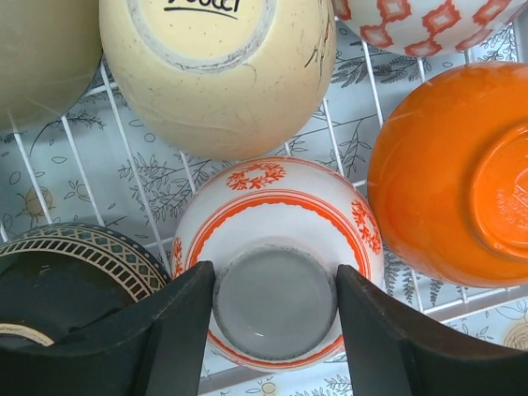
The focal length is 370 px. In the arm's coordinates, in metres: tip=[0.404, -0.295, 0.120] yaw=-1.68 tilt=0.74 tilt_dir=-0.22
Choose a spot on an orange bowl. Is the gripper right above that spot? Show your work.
Orange bowl: at (476, 164)
Spot straight below the gripper: (273, 272)
Offset right in the image ≈ 0.081 m
Offset up in the image ≈ 0.043 m
Image right, in the arm's axes = (cos(yaw), sin(yaw)) = (cos(-1.68), sin(-1.68)) = (-0.109, -0.994)
Image up, in the arm's axes = (-sin(yaw), cos(yaw)) = (0.994, -0.109)
Move = offset right * image right + offset up * image up = 0.081 * (-0.109, -0.994) + 0.043 * (0.994, -0.109) = (0.034, -0.085) m
New position = tip + move = (0.404, -0.295) + (0.034, -0.085) = (0.438, -0.380) m
Length of the move = sqrt(0.034^2 + (-0.085)^2) = 0.092 m
Lined up (within 0.02 m)? 0.092 >= 0.02, so no
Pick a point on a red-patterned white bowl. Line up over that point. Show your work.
Red-patterned white bowl: at (277, 222)
Spot straight below the gripper: (273, 272)
Offset right in the image ≈ 0.001 m
Offset up in the image ≈ 0.020 m
Image right, in the arm's axes = (cos(yaw), sin(yaw)) = (cos(-1.68), sin(-1.68)) = (-0.109, -0.994)
Image up, in the arm's axes = (-sin(yaw), cos(yaw)) = (0.994, -0.109)
Move = offset right * image right + offset up * image up = 0.001 * (-0.109, -0.994) + 0.020 * (0.994, -0.109) = (0.020, -0.003) m
New position = tip + move = (0.404, -0.295) + (0.020, -0.003) = (0.424, -0.298) m
Length of the move = sqrt(0.020^2 + (-0.003)^2) = 0.02022 m
Lined up already (within 0.02 m)? 0.02022 >= 0.02, so no
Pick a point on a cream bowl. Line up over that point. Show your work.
Cream bowl: at (225, 77)
Spot straight below the gripper: (273, 272)
Offset right in the image ≈ -0.018 m
Offset up in the image ≈ 0.072 m
Image right, in the arm's axes = (cos(yaw), sin(yaw)) = (cos(-1.68), sin(-1.68)) = (-0.109, -0.994)
Image up, in the arm's axes = (-sin(yaw), cos(yaw)) = (0.994, -0.109)
Move = offset right * image right + offset up * image up = -0.018 * (-0.109, -0.994) + 0.072 * (0.994, -0.109) = (0.074, 0.010) m
New position = tip + move = (0.404, -0.295) + (0.074, 0.010) = (0.478, -0.285) m
Length of the move = sqrt(0.074^2 + 0.010^2) = 0.075 m
Lined up already (within 0.02 m)? 0.075 >= 0.02, so no
